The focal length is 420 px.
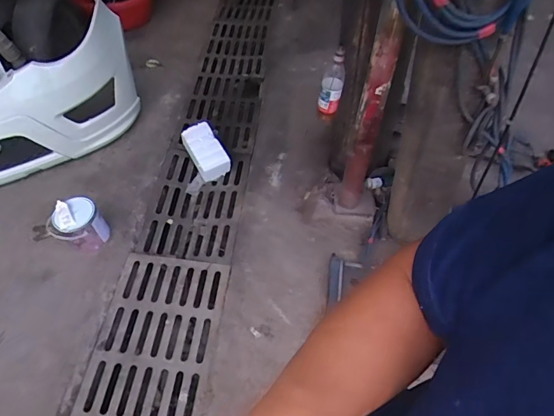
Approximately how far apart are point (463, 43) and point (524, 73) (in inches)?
12.24

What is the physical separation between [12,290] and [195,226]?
741 millimetres

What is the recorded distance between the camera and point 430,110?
3.943 feet

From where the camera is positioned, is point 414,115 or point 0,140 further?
point 0,140

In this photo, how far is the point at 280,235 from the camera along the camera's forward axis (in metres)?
1.74

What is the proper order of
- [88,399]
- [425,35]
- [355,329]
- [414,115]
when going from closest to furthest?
[355,329]
[425,35]
[414,115]
[88,399]

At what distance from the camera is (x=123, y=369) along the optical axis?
1437mm

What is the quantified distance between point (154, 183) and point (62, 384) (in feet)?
2.99

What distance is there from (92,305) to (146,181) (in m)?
0.61

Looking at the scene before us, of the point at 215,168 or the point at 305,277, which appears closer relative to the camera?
the point at 305,277

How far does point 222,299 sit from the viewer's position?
63.49 inches

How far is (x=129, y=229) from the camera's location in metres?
1.77

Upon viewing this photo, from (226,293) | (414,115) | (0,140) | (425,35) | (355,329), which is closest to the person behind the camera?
(355,329)

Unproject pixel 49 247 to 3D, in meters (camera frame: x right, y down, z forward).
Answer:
(-0.960, 0.166, 1.757)

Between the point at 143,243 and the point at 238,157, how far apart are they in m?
0.64

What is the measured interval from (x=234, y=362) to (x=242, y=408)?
0.576ft

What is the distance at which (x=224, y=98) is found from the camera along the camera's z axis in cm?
261.7

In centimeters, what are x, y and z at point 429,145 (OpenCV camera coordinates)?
(48.2, -19.8, 131.6)

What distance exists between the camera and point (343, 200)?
5.577 feet

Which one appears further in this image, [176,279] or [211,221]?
[211,221]

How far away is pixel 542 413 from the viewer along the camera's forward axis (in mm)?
202

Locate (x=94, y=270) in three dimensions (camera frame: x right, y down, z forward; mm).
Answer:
(-719, 247, 1637)

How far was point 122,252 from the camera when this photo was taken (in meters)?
1.71
